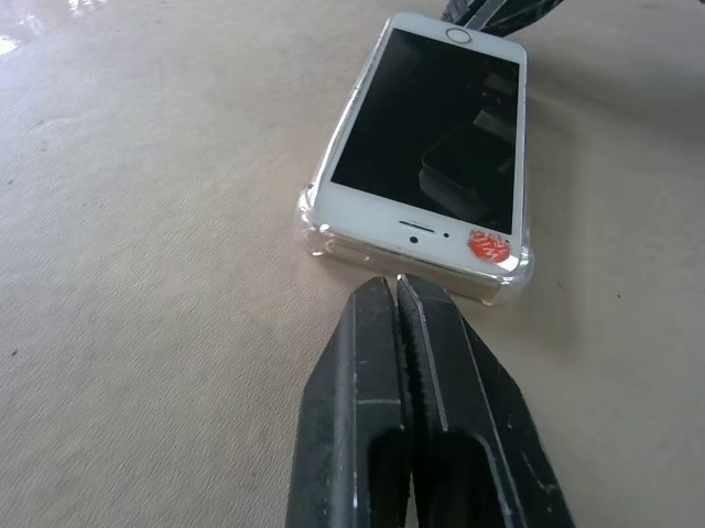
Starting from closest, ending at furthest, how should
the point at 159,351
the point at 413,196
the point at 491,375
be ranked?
the point at 491,375, the point at 159,351, the point at 413,196

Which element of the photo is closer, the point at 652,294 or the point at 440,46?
the point at 652,294

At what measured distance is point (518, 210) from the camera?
0.118 metres

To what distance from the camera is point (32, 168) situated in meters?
0.113

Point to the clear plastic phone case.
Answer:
(318, 237)

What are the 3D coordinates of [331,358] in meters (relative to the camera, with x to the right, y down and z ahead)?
(-0.004, 0.015, 0.068)

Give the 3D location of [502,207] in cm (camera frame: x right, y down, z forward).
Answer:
(4.1, -1.6, 11.9)

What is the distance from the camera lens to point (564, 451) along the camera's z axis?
0.092 meters

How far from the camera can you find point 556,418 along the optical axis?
0.316ft

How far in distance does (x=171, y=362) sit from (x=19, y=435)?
2.9 centimetres

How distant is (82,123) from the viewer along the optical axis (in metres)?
0.127

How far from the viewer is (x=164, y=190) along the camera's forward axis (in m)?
0.115

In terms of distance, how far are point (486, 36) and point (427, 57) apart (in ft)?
0.102

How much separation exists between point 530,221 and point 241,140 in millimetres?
92

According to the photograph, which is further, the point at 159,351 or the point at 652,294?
the point at 652,294

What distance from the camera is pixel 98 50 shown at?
151mm

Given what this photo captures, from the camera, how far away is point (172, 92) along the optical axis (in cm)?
14.1

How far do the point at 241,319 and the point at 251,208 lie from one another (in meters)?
0.034
